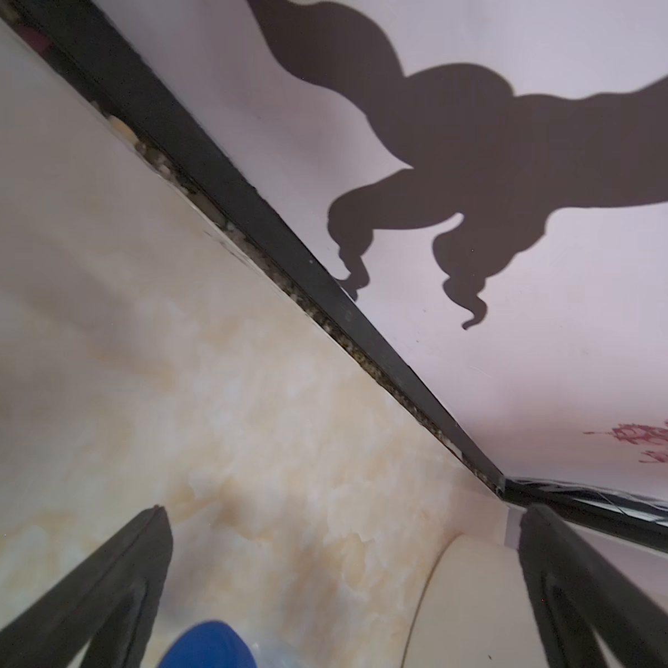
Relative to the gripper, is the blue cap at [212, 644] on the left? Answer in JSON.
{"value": true}
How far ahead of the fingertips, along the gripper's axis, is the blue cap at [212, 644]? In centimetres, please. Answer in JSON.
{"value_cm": 0.6}
